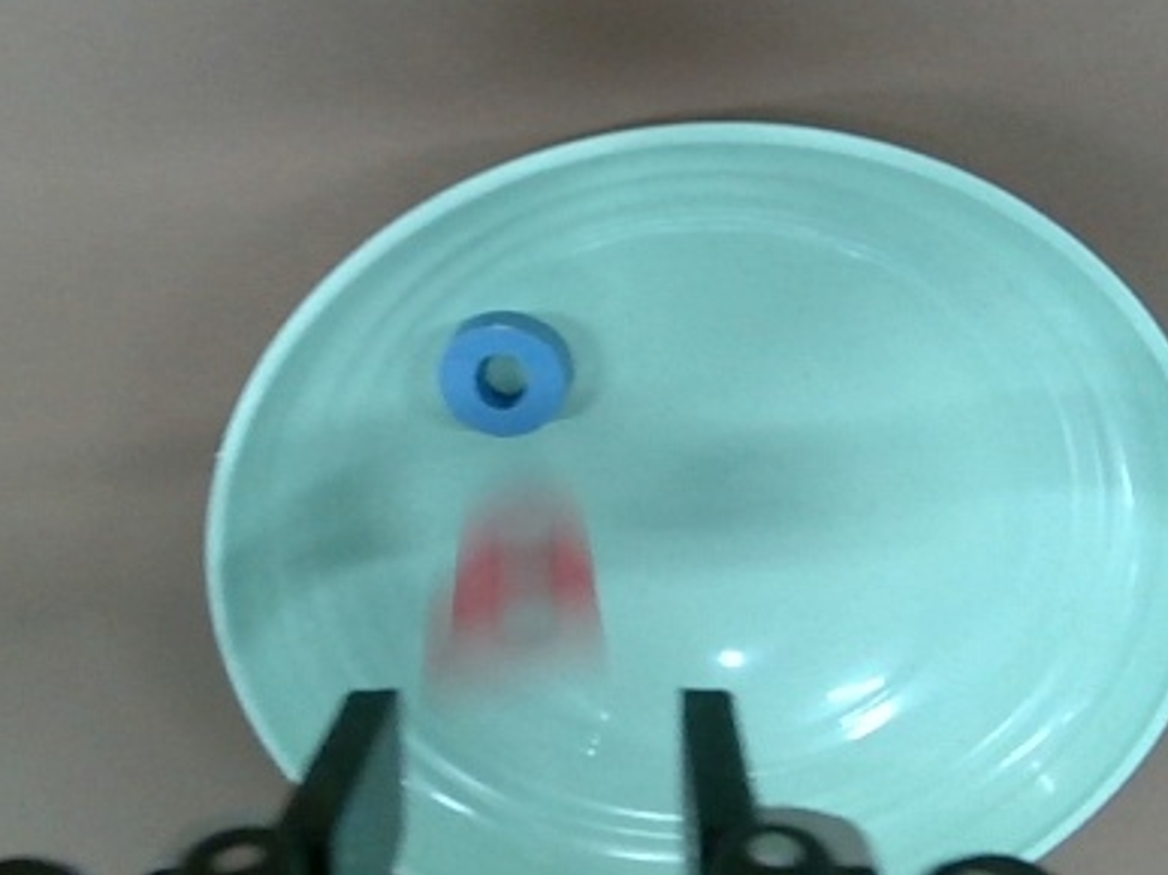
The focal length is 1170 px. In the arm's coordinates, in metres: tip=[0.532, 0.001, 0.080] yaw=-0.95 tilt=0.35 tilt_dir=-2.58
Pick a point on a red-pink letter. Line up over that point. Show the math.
Red-pink letter: at (520, 586)
Going straight down, the gripper lands at: (567, 442)
Gap right in the image ≈ -0.011 m
Gap up in the image ≈ -0.035 m
Image right, in the arm's axes = (cos(yaw), sin(yaw)) = (cos(-0.95), sin(-0.95)) = (0.582, -0.813)
Image up, in the arm's axes = (-sin(yaw), cos(yaw)) = (0.813, 0.582)
Move = gap right × image right + gap up × image up = -0.011 × (0.582, -0.813) + (-0.035) × (0.813, 0.582) = (-0.035, -0.011) m
New position = tip + move = (0.532, 0.001) + (-0.035, -0.011) = (0.497, -0.010) m
Length of the move = √((-0.035)² + (-0.011)²) = 0.037 m
Lined up already (within 0.02 m)? 0.037 ≥ 0.02, so no
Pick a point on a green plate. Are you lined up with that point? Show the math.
Green plate: at (997, 478)
Going straight down, the gripper lands at: (567, 442)
Gap right in the image ≈ 0.089 m
Gap up in the image ≈ -0.008 m
Image right, in the arm's axes = (cos(yaw), sin(yaw)) = (cos(-0.95), sin(-0.95)) = (0.582, -0.813)
Image up, in the arm's axes = (-sin(yaw), cos(yaw)) = (0.813, 0.582)
Move = gap right × image right + gap up × image up = 0.089 × (0.582, -0.813) + (-0.008) × (0.813, 0.582) = (0.045, -0.077) m
New position = tip + move = (0.532, 0.001) + (0.045, -0.077) = (0.577, -0.076) m
Length of the move = √(0.045² + (-0.077)²) = 0.089 m
Lined up (within 0.02 m)? 0.089 ≥ 0.02, so no
